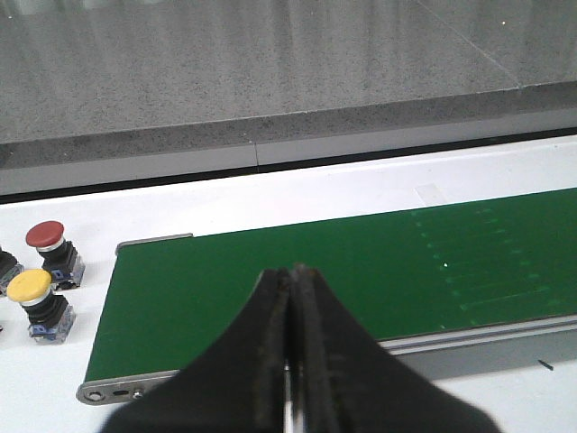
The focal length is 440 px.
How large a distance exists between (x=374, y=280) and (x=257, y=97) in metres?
0.350

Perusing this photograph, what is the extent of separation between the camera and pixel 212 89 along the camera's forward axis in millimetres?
677

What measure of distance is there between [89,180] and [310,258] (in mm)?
384

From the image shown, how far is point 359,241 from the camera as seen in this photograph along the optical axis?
1.454ft

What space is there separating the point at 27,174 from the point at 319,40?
0.531 m

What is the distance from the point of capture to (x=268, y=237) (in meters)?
0.456

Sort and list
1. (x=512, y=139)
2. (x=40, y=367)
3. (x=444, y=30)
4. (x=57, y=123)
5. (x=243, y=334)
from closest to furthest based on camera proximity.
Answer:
1. (x=243, y=334)
2. (x=40, y=367)
3. (x=57, y=123)
4. (x=512, y=139)
5. (x=444, y=30)

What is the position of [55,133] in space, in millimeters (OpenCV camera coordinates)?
(-313, -85, 596)

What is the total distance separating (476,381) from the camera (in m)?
0.393

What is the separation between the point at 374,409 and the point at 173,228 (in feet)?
1.778

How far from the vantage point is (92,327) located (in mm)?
464

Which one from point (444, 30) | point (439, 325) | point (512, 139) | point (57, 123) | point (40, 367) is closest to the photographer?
point (439, 325)

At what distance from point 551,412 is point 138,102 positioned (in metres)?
0.613

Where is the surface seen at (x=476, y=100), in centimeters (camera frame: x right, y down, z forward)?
(26.1, -13.4, 62.1)

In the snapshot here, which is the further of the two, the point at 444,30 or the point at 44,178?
the point at 444,30

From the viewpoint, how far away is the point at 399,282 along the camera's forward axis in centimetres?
39.8

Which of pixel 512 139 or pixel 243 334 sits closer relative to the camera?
pixel 243 334

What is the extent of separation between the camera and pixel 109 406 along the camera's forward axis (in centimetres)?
39.6

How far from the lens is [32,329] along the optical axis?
0.437 m

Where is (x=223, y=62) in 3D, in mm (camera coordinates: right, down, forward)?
(-113, -229, 758)

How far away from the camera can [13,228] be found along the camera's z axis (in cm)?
59.7

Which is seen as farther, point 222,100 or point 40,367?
point 222,100

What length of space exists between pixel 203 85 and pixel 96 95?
0.537 ft
